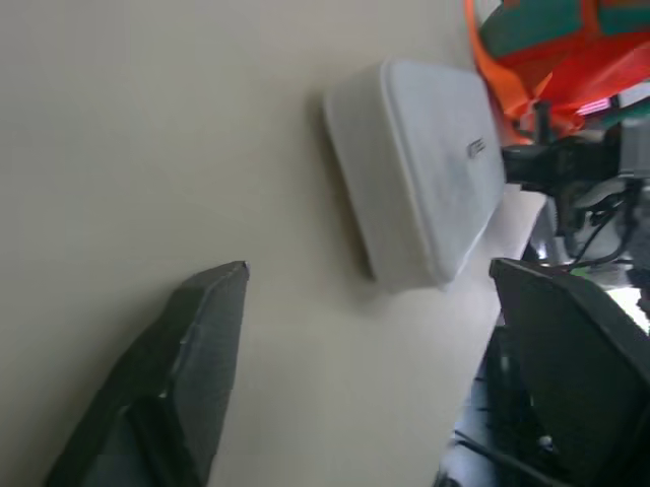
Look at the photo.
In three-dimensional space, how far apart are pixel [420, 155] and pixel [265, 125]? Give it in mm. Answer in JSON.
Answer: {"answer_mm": 49}
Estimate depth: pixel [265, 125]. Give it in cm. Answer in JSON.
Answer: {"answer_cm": 11.5}
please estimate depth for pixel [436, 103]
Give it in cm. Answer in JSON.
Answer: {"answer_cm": 14.6}
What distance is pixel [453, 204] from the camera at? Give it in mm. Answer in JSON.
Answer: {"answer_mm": 145}
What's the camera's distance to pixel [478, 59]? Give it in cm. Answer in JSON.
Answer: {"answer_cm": 36.2}
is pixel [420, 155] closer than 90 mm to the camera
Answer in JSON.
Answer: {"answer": false}
